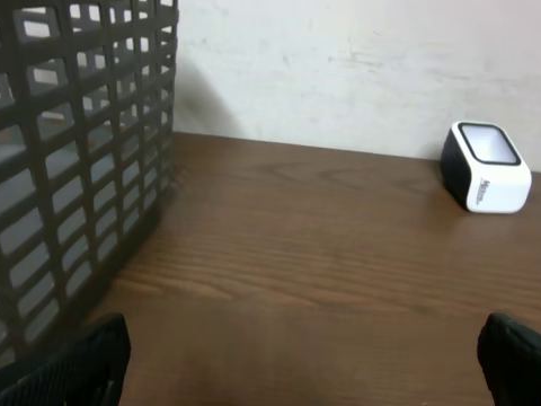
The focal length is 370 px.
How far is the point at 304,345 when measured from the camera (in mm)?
283

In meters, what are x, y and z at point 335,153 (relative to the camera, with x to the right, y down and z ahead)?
(0.107, -0.081, 0.595)

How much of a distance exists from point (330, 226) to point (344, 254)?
0.05 meters

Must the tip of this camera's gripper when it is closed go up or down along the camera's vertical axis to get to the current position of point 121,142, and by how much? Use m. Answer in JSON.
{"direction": "up", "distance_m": 0.078}

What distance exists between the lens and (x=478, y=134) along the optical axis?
48.6cm

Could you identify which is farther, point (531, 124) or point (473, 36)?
point (531, 124)

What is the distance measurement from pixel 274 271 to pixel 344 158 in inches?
11.42

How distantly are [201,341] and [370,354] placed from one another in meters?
0.13

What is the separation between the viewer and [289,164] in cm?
55.0

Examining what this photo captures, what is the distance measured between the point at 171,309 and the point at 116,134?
0.471 ft

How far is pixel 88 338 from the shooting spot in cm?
8.3

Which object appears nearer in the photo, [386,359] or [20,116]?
[20,116]

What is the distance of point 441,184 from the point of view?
20.78 inches

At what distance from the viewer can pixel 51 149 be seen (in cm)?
20.2

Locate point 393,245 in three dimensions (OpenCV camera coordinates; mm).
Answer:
(138, 47, 397)

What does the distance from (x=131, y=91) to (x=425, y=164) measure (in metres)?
0.48

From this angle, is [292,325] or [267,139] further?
[267,139]

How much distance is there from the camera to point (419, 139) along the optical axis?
0.59 m

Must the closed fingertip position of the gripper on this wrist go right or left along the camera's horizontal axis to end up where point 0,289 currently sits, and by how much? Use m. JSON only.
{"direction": "left", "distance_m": 0.140}

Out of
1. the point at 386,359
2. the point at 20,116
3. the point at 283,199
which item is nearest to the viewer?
the point at 20,116

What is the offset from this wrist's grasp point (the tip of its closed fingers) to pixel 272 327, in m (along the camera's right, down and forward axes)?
(-0.006, 0.067, 0.201)

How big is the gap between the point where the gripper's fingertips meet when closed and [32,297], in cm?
19.1

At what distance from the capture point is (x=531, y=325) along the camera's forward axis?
0.31 metres

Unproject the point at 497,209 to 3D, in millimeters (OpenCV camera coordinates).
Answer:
(303, 8, 462)

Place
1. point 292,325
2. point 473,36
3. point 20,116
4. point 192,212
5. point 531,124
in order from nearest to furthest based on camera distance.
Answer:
point 20,116 → point 292,325 → point 192,212 → point 473,36 → point 531,124

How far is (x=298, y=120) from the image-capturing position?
590mm

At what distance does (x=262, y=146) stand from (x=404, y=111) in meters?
0.23
